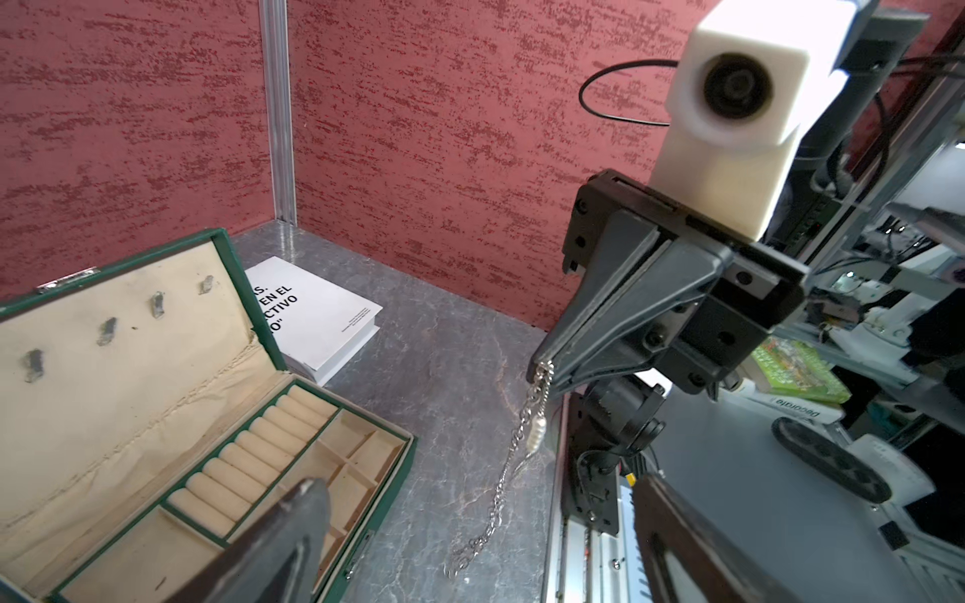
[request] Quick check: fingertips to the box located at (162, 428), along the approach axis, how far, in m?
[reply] About 0.159 m
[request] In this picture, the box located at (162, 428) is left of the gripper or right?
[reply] Left
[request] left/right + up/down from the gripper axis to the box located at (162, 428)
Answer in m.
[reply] 0.283 m left, then 0.145 m down
